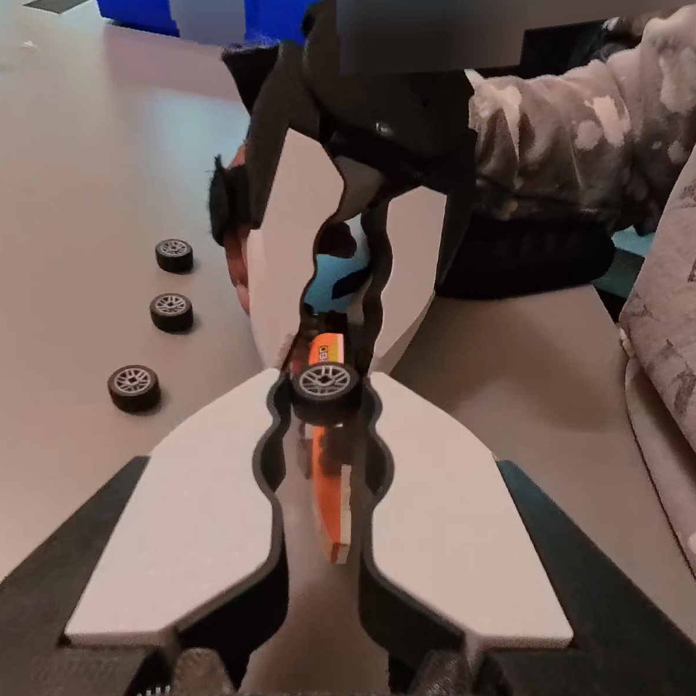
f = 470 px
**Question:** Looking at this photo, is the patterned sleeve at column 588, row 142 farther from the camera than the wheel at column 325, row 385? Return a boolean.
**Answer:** true

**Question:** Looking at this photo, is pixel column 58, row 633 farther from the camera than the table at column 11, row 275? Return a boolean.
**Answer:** false

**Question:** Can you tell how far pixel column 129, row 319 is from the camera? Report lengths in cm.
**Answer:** ~24.4cm

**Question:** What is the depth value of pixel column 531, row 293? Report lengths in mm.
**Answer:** ~331mm

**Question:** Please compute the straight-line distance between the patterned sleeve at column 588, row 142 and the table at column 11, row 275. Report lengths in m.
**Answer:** ~0.344m

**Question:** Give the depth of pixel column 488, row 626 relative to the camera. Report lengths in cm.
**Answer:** ~6.0cm

